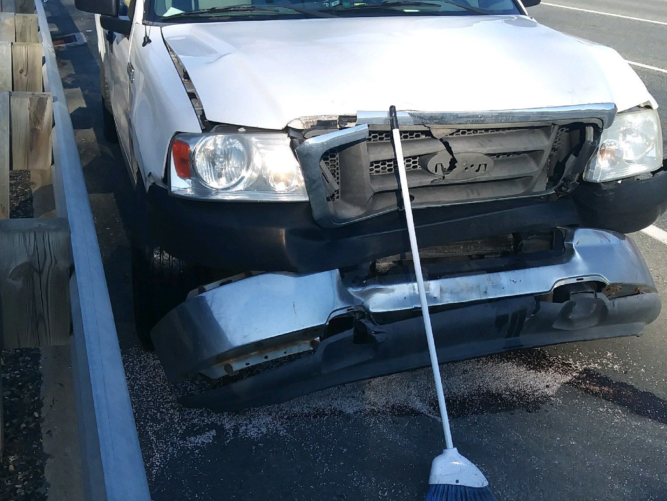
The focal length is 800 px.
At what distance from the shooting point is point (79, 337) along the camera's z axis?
1992 millimetres

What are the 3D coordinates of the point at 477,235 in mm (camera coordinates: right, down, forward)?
(546, -60, 3108)

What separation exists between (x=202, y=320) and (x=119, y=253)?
1.94 m

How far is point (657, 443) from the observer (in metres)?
3.18

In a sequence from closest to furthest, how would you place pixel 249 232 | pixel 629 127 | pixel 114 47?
pixel 249 232 → pixel 629 127 → pixel 114 47

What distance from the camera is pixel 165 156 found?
9.64 ft

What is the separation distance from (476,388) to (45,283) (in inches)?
73.8

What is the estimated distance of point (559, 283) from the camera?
324 centimetres

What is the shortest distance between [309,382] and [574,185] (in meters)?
1.31

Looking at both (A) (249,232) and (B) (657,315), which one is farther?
(B) (657,315)

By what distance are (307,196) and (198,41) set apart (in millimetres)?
1066

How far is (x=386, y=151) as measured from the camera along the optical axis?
2.92m

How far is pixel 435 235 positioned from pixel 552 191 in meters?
0.54

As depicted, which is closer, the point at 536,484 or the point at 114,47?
the point at 536,484

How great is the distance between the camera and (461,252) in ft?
10.6

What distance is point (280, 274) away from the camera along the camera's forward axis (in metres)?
2.89

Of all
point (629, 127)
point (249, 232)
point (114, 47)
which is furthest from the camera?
point (114, 47)

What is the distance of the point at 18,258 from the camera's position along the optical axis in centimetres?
241

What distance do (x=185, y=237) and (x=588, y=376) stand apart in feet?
6.27

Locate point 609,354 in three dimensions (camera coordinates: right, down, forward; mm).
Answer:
(1262, 476, 3791)

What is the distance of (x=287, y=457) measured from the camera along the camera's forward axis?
9.91 ft

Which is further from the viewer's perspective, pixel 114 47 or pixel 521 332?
pixel 114 47

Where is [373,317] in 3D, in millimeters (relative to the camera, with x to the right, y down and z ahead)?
(144, 245, 2980)
